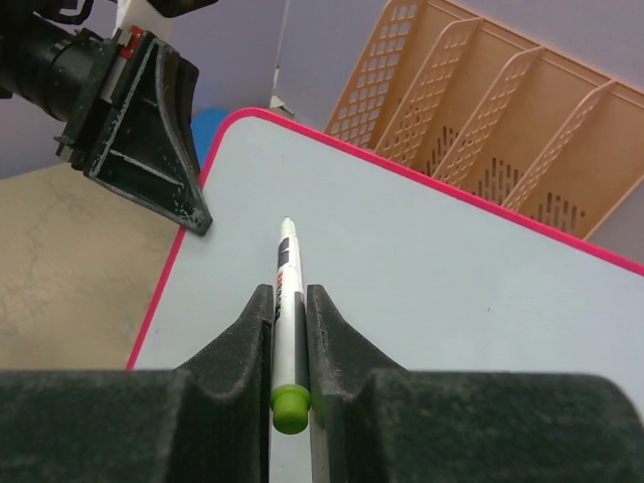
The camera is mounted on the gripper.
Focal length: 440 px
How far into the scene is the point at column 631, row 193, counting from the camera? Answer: It's about 50.1 centimeters away.
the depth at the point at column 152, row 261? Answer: Somewhere near 50.5 centimeters.
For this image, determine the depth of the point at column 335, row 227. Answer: About 27.9 centimeters.
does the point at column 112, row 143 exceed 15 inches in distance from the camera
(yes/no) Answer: No.
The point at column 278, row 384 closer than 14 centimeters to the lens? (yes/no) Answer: Yes.
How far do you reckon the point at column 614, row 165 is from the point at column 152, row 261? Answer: It comes to 52.6 centimeters.
